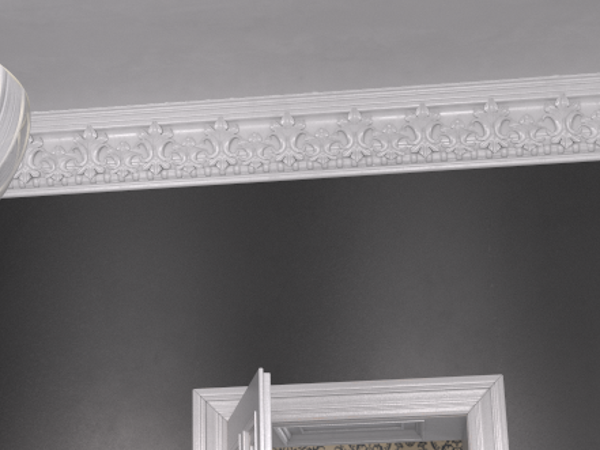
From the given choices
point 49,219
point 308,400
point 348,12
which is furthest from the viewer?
point 49,219

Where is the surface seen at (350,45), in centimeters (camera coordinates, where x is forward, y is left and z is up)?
(531, -22, 78)

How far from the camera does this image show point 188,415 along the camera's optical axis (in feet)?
17.8

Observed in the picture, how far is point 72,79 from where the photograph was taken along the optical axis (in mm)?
5541

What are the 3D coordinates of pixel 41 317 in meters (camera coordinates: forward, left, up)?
(5.64, 1.21, -0.44)

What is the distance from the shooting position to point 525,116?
5662 mm

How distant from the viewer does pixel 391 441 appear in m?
5.91

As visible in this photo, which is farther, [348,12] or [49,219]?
[49,219]

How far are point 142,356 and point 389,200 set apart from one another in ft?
4.47

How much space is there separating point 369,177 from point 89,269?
4.58 ft

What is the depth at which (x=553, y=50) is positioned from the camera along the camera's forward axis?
5.42m

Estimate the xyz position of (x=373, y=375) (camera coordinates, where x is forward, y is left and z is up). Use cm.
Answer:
(539, -33, -68)

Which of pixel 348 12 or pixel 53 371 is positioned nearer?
pixel 348 12

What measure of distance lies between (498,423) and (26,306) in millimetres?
2249

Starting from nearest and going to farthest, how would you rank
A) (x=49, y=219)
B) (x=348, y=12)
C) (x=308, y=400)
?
(x=348, y=12) → (x=308, y=400) → (x=49, y=219)

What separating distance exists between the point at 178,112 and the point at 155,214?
50 centimetres

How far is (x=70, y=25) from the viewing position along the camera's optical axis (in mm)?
5070

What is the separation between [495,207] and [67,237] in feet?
6.66

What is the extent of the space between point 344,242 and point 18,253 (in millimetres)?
1563

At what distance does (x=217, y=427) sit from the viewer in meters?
5.37

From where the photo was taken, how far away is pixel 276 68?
5501mm

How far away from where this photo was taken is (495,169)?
5663mm

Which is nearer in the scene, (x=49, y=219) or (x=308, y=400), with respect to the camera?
(x=308, y=400)
